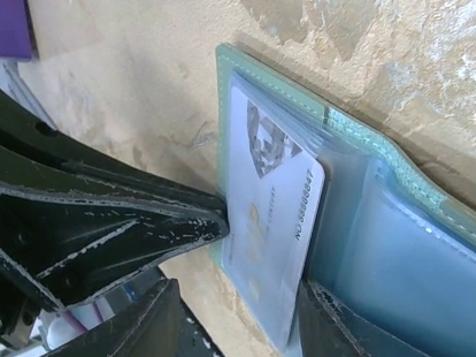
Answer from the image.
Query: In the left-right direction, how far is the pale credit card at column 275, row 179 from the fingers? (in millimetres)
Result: Looks like 12 millimetres to the right.
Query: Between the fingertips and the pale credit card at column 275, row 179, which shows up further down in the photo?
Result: In the photo, the fingertips appear further down.
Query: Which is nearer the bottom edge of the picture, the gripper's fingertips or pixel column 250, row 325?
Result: Pixel column 250, row 325 is nearer the bottom of the picture than the gripper's fingertips.
